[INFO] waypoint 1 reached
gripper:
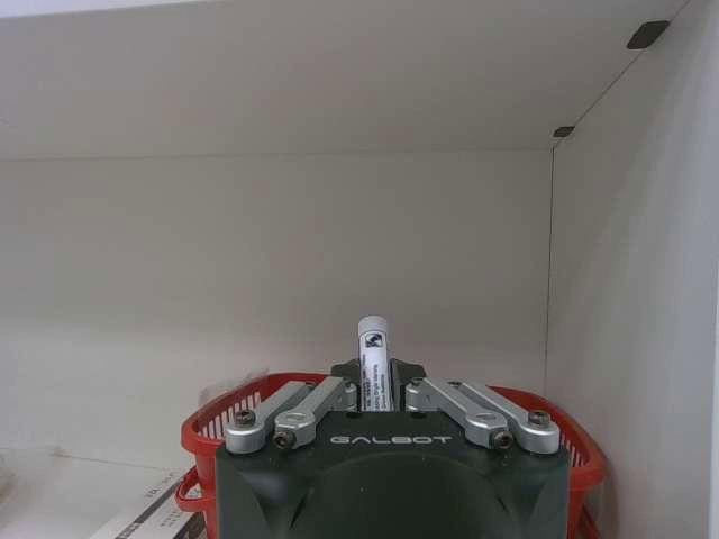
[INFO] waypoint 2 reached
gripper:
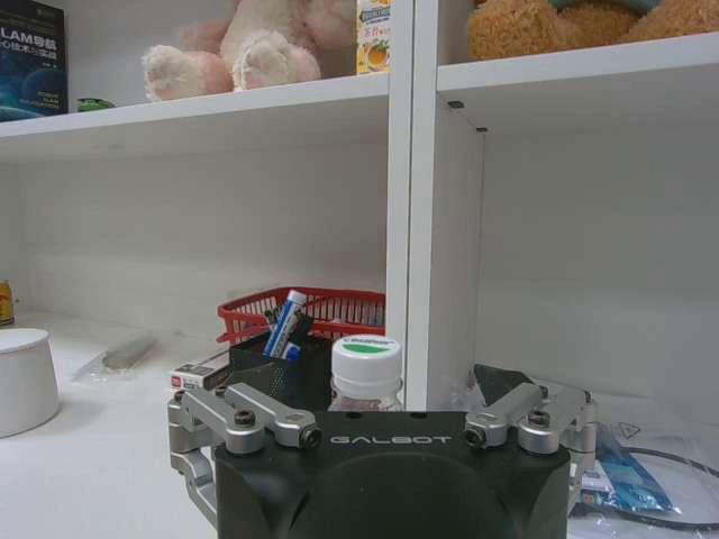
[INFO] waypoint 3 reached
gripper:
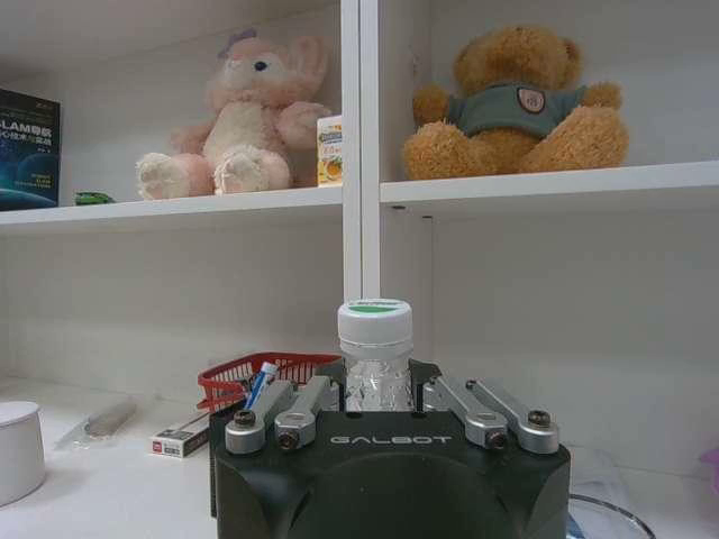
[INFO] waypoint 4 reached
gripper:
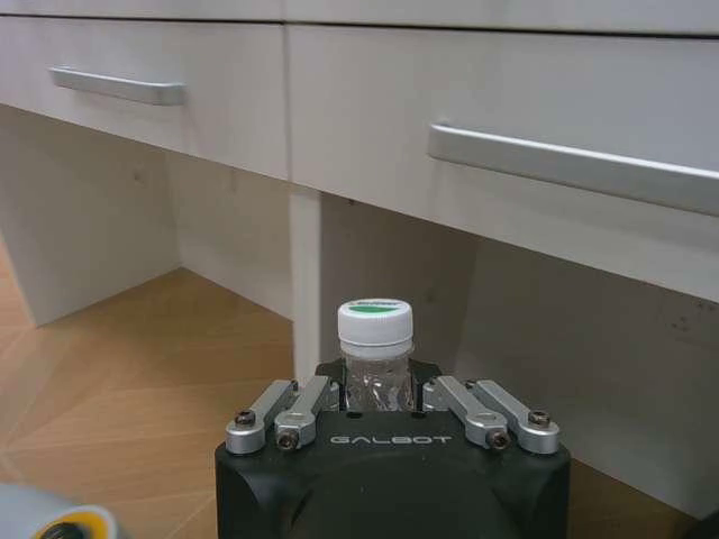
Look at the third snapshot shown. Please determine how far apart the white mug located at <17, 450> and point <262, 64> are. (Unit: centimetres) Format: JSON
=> {"estimate_cm": 56.6}
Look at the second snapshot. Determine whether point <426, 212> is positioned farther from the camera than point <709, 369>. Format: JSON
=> {"estimate": false}
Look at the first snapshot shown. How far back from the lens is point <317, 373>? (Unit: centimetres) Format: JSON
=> {"estimate_cm": 42.5}
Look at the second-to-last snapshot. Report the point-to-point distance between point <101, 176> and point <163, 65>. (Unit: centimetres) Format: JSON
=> {"estimate_cm": 25.8}
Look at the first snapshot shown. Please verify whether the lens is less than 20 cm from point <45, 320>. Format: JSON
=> {"estimate": false}
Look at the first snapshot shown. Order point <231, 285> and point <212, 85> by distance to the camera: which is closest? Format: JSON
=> {"estimate": "point <212, 85>"}
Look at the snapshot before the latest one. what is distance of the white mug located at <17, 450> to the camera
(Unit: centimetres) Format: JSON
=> {"estimate_cm": 49.9}
